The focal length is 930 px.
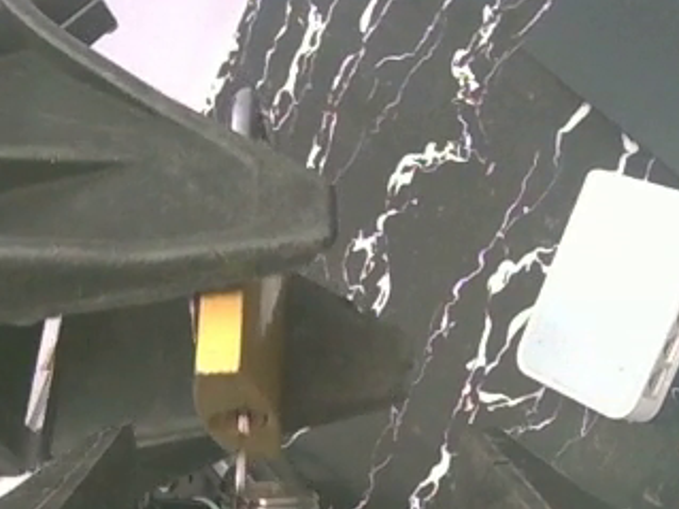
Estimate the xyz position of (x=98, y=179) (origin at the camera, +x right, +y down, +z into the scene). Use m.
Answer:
(-0.038, -0.012, 0.145)

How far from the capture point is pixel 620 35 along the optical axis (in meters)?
0.450

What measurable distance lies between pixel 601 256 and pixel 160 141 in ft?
1.064

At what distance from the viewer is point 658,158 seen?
42.1cm

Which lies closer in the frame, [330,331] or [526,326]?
[330,331]

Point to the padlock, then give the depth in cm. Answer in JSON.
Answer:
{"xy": [224, 360], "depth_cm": 13.4}

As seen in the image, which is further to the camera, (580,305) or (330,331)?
(580,305)

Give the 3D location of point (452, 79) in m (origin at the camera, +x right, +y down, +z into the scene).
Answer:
(0.067, -0.103, 0.560)

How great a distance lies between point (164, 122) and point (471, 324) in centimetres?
38.0

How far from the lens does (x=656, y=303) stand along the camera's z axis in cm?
40.8

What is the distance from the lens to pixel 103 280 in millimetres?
134

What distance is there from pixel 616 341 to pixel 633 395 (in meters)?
0.026

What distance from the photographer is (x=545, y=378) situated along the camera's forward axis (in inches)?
17.37

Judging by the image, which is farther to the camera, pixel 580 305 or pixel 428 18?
pixel 428 18

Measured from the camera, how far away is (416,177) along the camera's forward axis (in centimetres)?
56.5

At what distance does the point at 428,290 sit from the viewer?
0.539 metres

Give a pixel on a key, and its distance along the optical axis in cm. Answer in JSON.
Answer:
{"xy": [241, 441], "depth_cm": 15.2}

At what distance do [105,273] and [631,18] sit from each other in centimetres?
37.6

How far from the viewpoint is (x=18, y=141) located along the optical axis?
15.7 cm
